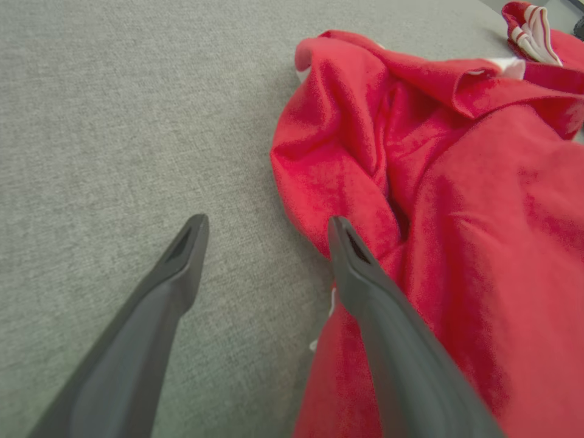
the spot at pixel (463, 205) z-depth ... 9.1 centimeters
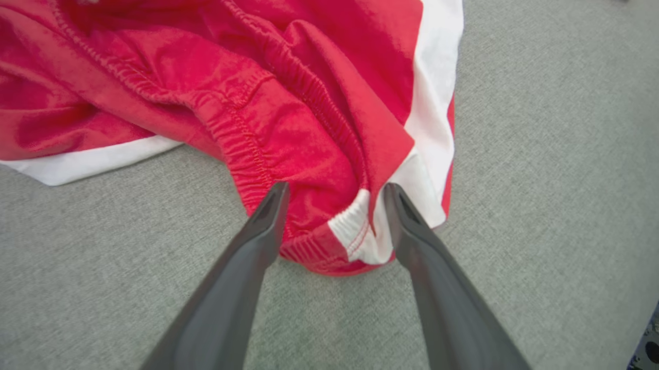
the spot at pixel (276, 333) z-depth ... 10.7 centimeters
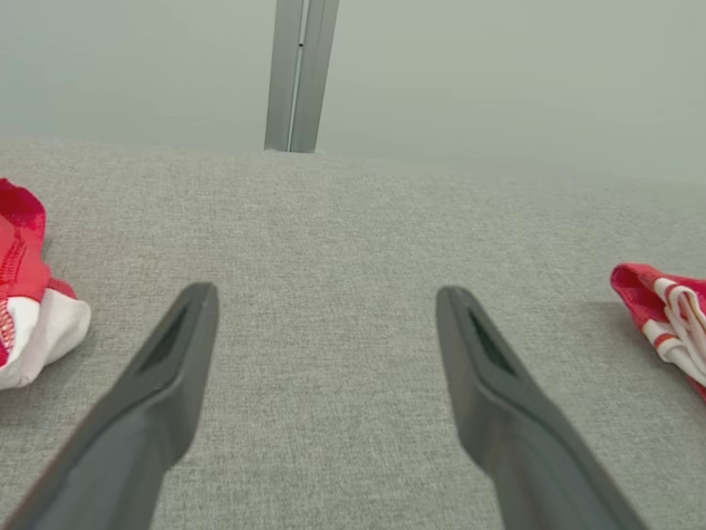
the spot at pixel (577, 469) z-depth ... 7.0 centimeters
